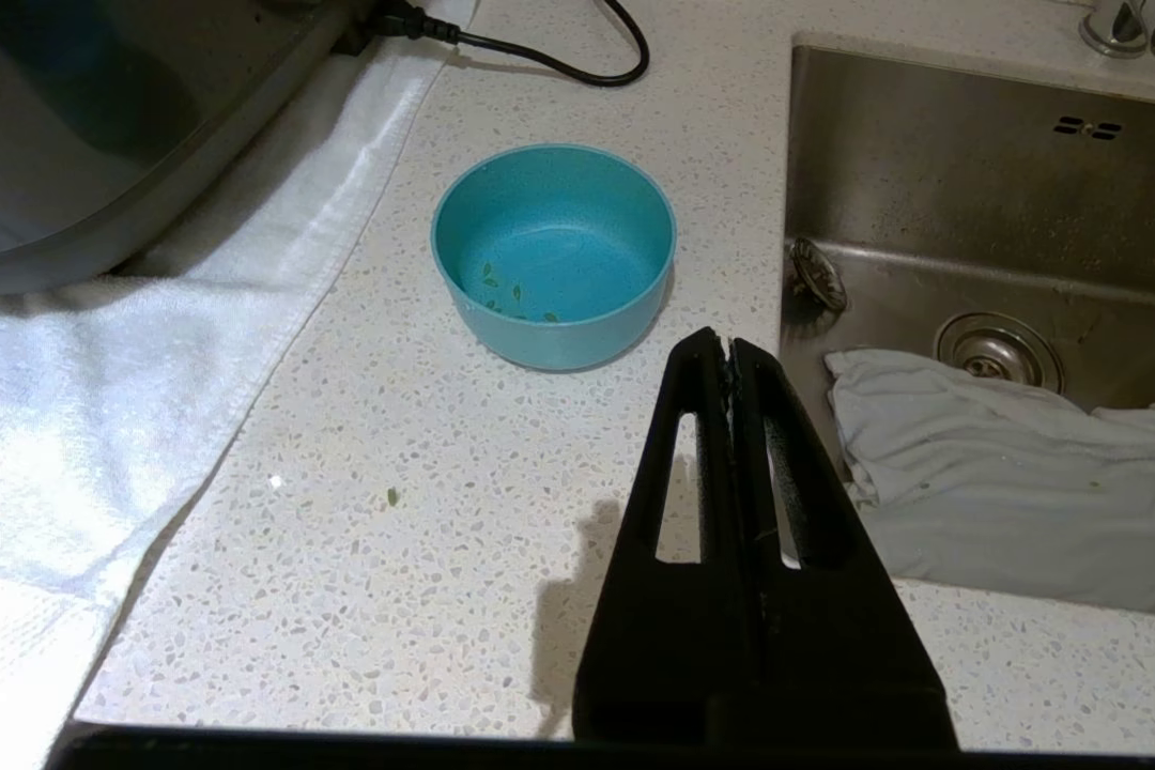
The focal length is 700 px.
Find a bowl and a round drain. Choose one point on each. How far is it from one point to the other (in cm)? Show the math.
Bowl: pixel (554, 222), depth ≈ 36.8 cm
Round drain: pixel (991, 345), depth ≈ 64.3 cm
Offset across the image ≈ 36.8 cm
Depth offset = 64.3 - 36.8 = 27.5 cm
Distance = √(offset across the image² + depth offset²) = √(36.8² + 27.5²) = 45.9 cm
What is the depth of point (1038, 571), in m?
0.548
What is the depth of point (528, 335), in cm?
29.5
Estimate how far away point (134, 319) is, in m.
0.324
